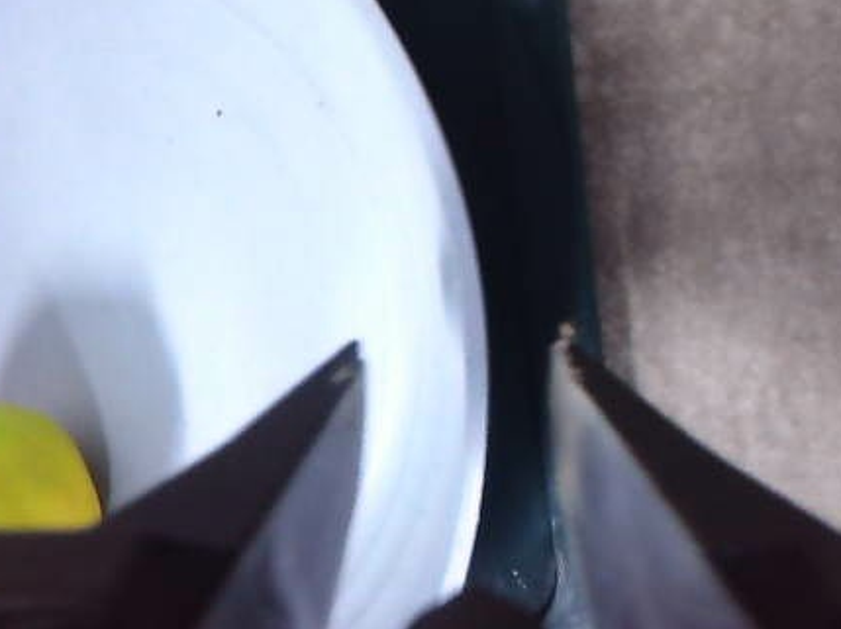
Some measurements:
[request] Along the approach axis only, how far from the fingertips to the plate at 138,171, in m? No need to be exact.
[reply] 0.07
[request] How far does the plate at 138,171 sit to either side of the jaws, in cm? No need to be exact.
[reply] left by 7
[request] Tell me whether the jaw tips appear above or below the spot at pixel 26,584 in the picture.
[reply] above
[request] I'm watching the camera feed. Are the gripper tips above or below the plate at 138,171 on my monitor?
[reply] below
